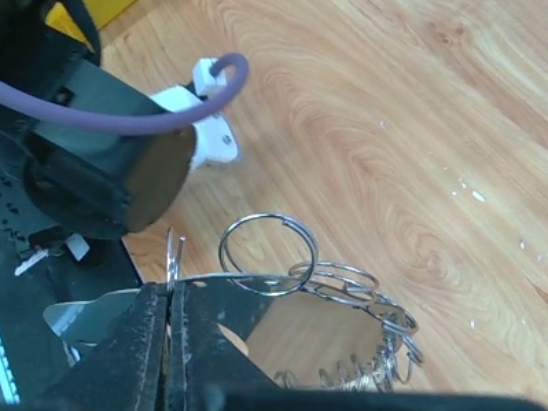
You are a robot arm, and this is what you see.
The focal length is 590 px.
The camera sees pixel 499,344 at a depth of 34 centimeters.
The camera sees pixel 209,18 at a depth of 50 centimeters.
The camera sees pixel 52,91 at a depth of 23 centimeters.
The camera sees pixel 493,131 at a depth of 40 centimeters.
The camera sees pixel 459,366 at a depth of 34 centimeters.
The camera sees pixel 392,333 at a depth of 36 centimeters.
